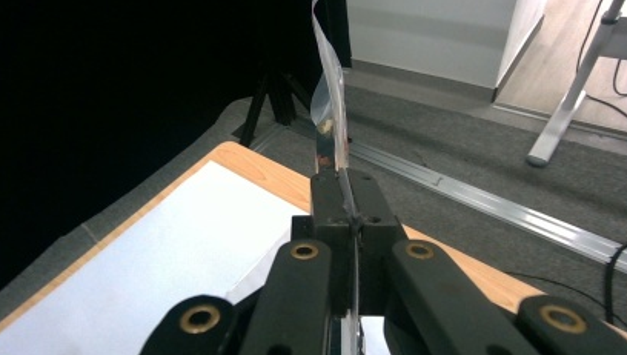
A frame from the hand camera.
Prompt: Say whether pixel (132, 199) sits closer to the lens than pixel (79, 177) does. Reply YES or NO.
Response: NO

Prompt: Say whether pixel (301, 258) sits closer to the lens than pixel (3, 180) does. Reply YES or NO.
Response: YES

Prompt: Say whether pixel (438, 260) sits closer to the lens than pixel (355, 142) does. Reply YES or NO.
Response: YES

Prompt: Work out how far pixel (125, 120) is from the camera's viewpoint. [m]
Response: approximately 1.26 m

